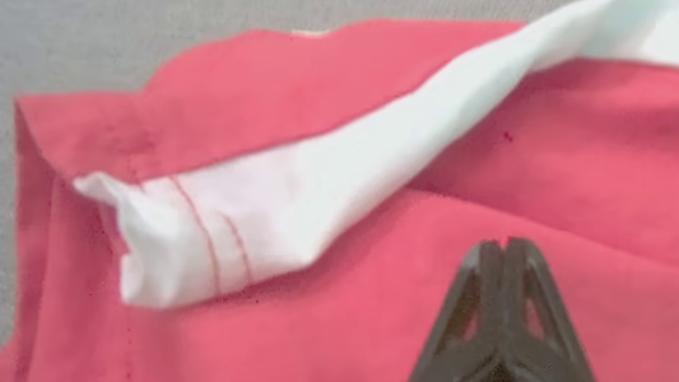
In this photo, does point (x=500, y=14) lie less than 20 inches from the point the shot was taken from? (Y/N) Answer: Y
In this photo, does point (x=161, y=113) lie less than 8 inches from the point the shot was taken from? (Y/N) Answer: Y
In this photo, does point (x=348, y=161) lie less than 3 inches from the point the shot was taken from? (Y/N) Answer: N
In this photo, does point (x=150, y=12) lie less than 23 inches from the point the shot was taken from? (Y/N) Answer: Y
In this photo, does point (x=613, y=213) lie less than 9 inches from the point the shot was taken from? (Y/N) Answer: Y
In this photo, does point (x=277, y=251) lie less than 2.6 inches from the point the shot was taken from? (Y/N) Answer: N
